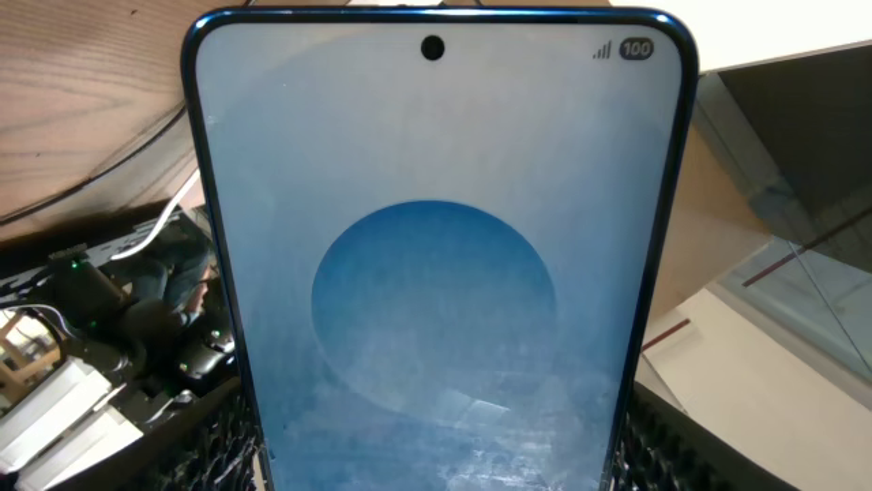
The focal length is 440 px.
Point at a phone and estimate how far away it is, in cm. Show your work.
Pixel: (438, 143)
Endpoints: (218, 249), (660, 249)
Size in the image = 660 - 218 = 442 px
True size ≈ 7.4 cm
Depth = focal length · true size / size in the image = 440 · 7.4 / 442 = 7.4 cm
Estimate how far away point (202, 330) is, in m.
0.439
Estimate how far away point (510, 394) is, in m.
0.084
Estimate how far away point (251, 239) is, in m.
0.074
